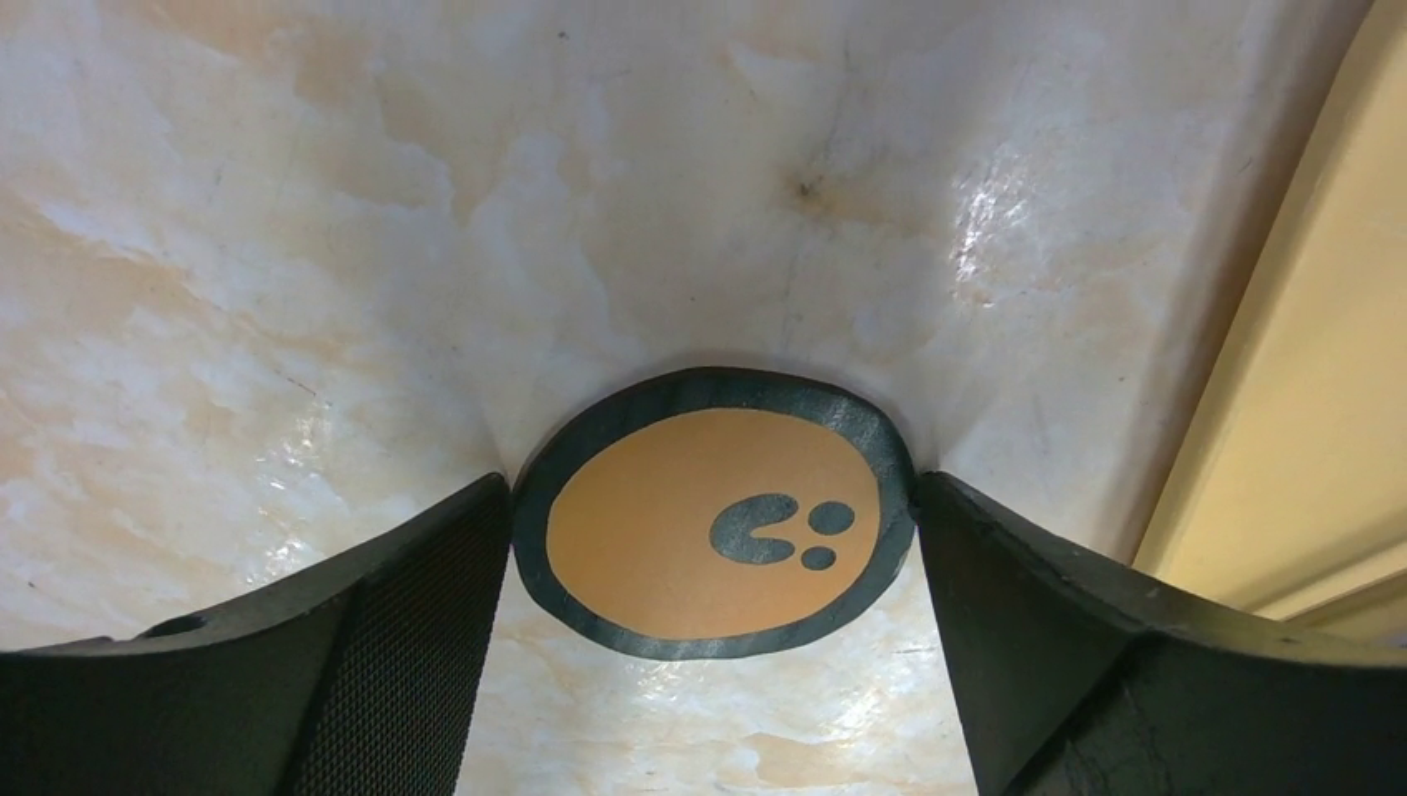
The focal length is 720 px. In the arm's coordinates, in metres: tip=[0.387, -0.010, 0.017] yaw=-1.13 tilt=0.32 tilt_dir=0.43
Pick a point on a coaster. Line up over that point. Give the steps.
Coaster: at (666, 538)
Spot straight below the gripper: (715, 490)
Offset right in the picture ≈ -0.010 m
Offset up in the picture ≈ -0.013 m
Picture right, in the arm's axes = (cos(yaw), sin(yaw)) = (cos(-1.13), sin(-1.13)) = (0.427, -0.904)
Picture up, in the arm's axes = (-sin(yaw), cos(yaw)) = (0.904, 0.427)
Move = offset right · picture right + offset up · picture up = -0.010 · (0.427, -0.904) + (-0.013) · (0.904, 0.427) = (-0.016, 0.003) m
Goal = tip + move = (0.387, -0.010) + (-0.016, 0.003) = (0.371, -0.007) m
Length of the move = √((-0.016)² + 0.003²) = 0.016 m
Lined up before the move (within 0.02 m)? 0.016 < 0.02, so yes
